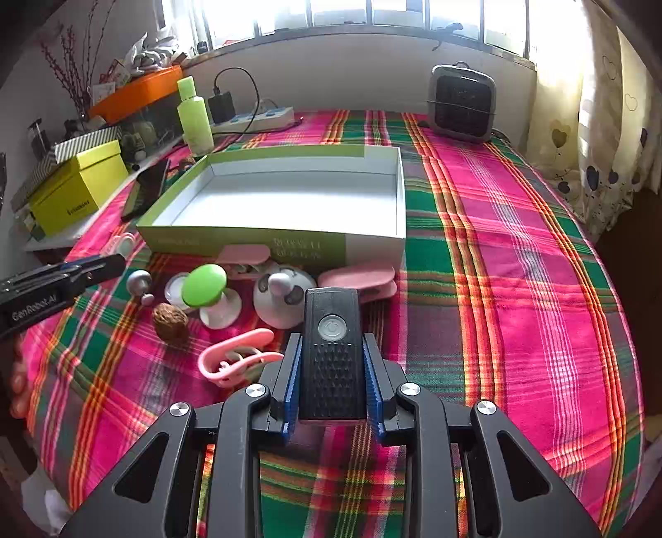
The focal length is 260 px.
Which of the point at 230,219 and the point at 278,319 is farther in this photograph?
the point at 230,219

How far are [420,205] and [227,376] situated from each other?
0.706 ft

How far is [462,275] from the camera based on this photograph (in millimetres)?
171

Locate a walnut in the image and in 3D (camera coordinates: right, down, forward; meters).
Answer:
[170, 322], at (-0.100, 0.028, 0.137)

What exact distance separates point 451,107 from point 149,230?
1.470 ft

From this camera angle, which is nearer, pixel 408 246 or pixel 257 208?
pixel 408 246

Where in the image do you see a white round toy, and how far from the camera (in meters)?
[280,299], 0.151 meters

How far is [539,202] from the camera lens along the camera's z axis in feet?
0.75

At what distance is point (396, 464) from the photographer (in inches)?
3.95

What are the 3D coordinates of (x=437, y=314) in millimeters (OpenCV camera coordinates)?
(70, 24, 154)

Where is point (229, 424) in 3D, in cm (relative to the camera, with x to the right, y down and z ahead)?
(-2.9, 4.2, 6.0)

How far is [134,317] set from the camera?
17.0 centimetres

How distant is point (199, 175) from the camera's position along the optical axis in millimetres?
272

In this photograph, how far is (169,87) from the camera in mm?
406

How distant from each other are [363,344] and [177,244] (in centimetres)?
18.5

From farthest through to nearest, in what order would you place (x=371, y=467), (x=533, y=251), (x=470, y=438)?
(x=533, y=251) > (x=371, y=467) > (x=470, y=438)

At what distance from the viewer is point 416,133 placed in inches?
14.29

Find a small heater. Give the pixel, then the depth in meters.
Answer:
[461, 99], 0.292 meters

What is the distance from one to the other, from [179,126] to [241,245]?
25.45 inches

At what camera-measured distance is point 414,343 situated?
0.471 feet
